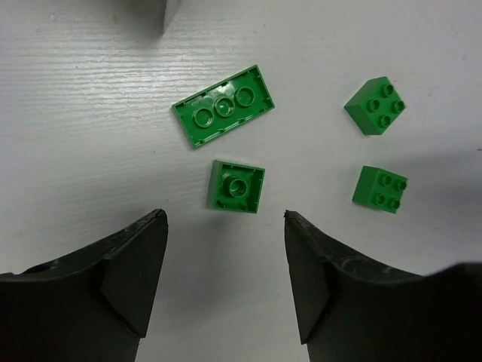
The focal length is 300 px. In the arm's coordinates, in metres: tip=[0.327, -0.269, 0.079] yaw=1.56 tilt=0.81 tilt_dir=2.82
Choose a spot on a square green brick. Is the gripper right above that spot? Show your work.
Square green brick: pixel (236, 184)
Where the gripper would land: (200, 195)
Offset right in the image ≈ 0.022 m
Offset up in the image ≈ 0.009 m
Image right, in the arm's axes = (cos(yaw), sin(yaw)) = (cos(1.56), sin(1.56)) = (0.011, 1.000)
Image up, in the arm's axes = (-sin(yaw), cos(yaw)) = (-1.000, 0.011)
Move = offset right × image right + offset up × image up = 0.022 × (0.011, 1.000) + 0.009 × (-1.000, 0.011) = (-0.009, 0.022) m
New position = tip + move = (0.327, -0.269) + (-0.009, 0.022) = (0.318, -0.247) m
Length of the move = √((-0.009)² + 0.022²) = 0.024 m
Lined up (within 0.02 m)? 0.024 ≥ 0.02, so no
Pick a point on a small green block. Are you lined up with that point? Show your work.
Small green block: pixel (375, 105)
Where the gripper would land: (200, 195)
Offset right in the image ≈ 0.130 m
Offset up in the image ≈ 0.066 m
Image right, in the arm's axes = (cos(yaw), sin(yaw)) = (cos(1.56), sin(1.56)) = (0.011, 1.000)
Image up, in the arm's axes = (-sin(yaw), cos(yaw)) = (-1.000, 0.011)
Move = offset right × image right + offset up × image up = 0.130 × (0.011, 1.000) + 0.066 × (-1.000, 0.011) = (-0.065, 0.131) m
New position = tip + move = (0.327, -0.269) + (-0.065, 0.131) = (0.262, -0.138) m
Length of the move = √((-0.065)² + 0.131²) = 0.146 m
Lined up (within 0.02 m)? 0.146 ≥ 0.02, so no
